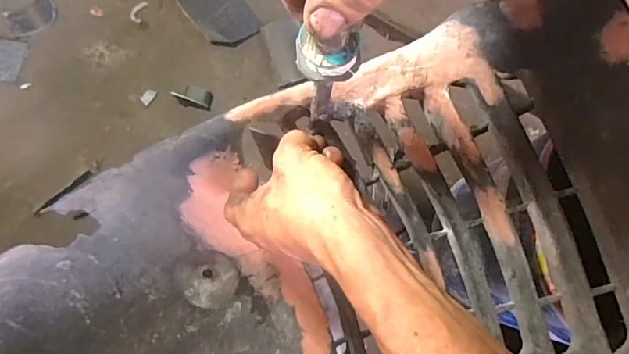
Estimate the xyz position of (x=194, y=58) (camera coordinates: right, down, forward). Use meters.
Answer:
(-0.140, -0.139, 0.537)

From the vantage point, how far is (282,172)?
281 mm

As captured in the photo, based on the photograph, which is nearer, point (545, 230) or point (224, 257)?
point (545, 230)

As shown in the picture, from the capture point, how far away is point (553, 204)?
27.1cm

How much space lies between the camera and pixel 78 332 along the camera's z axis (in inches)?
17.25

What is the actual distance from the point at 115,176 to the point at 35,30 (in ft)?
0.982

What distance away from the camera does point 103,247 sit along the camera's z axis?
40.0cm

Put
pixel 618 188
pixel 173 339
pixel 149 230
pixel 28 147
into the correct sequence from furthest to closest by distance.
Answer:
pixel 28 147
pixel 173 339
pixel 149 230
pixel 618 188

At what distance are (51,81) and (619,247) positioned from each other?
56.6cm

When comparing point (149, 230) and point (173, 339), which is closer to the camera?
point (149, 230)

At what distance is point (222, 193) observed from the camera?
0.384m

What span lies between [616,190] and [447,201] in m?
0.099

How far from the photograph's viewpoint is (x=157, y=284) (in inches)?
17.15

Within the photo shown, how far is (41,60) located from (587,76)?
0.551 metres

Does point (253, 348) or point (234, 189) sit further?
point (253, 348)

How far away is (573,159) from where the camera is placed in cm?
26.4

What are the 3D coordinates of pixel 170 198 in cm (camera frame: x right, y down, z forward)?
(-12.2, 1.8, 38.5)

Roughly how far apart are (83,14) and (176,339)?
39.5 centimetres

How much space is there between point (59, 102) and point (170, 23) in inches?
6.16

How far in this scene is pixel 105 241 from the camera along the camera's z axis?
15.61 inches

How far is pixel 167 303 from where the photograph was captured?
44.0 centimetres

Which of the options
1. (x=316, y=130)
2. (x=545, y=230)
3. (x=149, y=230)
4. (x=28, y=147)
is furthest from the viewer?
(x=28, y=147)

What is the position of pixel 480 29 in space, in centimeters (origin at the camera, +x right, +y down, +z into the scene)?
(10.1, -9.0, 28.1)
